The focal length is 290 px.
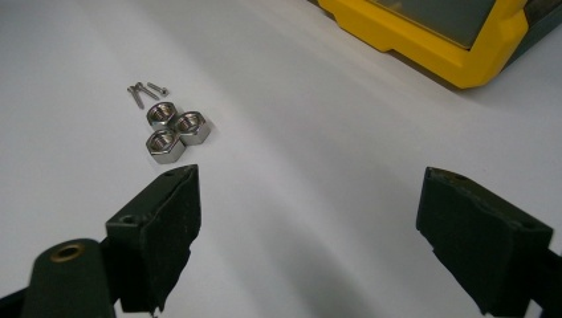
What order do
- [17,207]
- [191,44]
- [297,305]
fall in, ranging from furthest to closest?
[191,44] > [17,207] > [297,305]

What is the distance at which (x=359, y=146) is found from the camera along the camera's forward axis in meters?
0.187

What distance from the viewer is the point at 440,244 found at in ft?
0.279

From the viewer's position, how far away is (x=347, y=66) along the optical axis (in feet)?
0.747

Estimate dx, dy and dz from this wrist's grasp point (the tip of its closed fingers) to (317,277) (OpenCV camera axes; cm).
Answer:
(1.0, 5.4, 3.5)

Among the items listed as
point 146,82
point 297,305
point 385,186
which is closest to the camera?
point 297,305

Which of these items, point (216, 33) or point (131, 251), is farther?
point (216, 33)

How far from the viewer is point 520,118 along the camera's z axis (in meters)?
0.185

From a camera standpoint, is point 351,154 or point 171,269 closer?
point 171,269

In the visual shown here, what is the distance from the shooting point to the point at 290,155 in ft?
0.621

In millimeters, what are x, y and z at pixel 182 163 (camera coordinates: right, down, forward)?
(-67, 3, 195)

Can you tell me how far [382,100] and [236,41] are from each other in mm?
142

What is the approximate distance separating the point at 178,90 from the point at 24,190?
12.7cm

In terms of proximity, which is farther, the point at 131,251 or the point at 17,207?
the point at 17,207

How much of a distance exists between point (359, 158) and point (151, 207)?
140mm

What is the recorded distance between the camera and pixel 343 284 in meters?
0.144

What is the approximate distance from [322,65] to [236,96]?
7.3 cm

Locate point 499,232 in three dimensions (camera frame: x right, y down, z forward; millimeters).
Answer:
(50, 17, 65)

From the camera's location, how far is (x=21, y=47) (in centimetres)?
29.5

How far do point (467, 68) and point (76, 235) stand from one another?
265 millimetres

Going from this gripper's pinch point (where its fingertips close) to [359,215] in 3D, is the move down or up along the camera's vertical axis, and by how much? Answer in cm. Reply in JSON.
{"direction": "down", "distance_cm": 2.5}

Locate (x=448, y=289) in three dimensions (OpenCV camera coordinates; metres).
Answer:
(0.081, 0.063, 0.138)

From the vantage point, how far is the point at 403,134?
0.188m

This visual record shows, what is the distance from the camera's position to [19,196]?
7.69 inches

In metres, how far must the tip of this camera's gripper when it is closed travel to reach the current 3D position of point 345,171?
0.073

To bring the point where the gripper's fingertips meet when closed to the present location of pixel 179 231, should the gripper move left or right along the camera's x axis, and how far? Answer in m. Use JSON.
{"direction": "left", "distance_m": 0.036}

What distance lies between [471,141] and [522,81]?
0.229 feet
